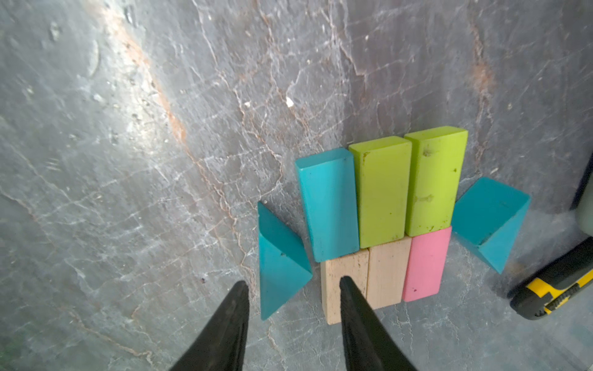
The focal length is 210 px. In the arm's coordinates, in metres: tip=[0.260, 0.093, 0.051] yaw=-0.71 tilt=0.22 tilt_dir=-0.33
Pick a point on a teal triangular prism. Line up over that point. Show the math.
Teal triangular prism: pixel (279, 257)
Spot straight below the gripper: (287, 275)
Offset right in the picture ≈ -0.004 m
Offset up in the picture ≈ 0.012 m
Picture right, in the arm's axes = (cos(yaw), sin(yaw)) = (cos(-0.71), sin(-0.71)) = (0.758, -0.652)
Picture up, in the arm's axes = (-sin(yaw), cos(yaw)) = (0.652, 0.758)
Move = offset right × picture right + offset up × picture up = -0.004 × (0.758, -0.652) + 0.012 × (0.652, 0.758) = (0.005, 0.012) m
Goal = tip + move = (0.260, 0.093) + (0.005, 0.012) = (0.265, 0.105) m
Distance to move = √(0.005² + 0.012²) = 0.013 m
Lined up before the move (within 0.02 m)? 0.013 < 0.02, so yes
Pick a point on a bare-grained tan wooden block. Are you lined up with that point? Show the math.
Bare-grained tan wooden block: pixel (388, 273)
Spot straight below the gripper: (287, 275)
Offset right in the picture ≈ 0.072 m
Offset up in the picture ≈ -0.026 m
Picture right, in the arm's axes = (cos(yaw), sin(yaw)) = (cos(-0.71), sin(-0.71)) = (0.758, -0.652)
Picture up, in the arm's axes = (-sin(yaw), cos(yaw)) = (0.652, 0.758)
Move = offset right × picture right + offset up × picture up = 0.072 × (0.758, -0.652) + (-0.026) × (0.652, 0.758) = (0.038, -0.067) m
Goal = tip + move = (0.260, 0.093) + (0.038, -0.067) = (0.298, 0.026) m
Distance to move = √(0.038² + (-0.067)²) = 0.077 m
Lined up (within 0.02 m)? 0.077 ≥ 0.02, so no
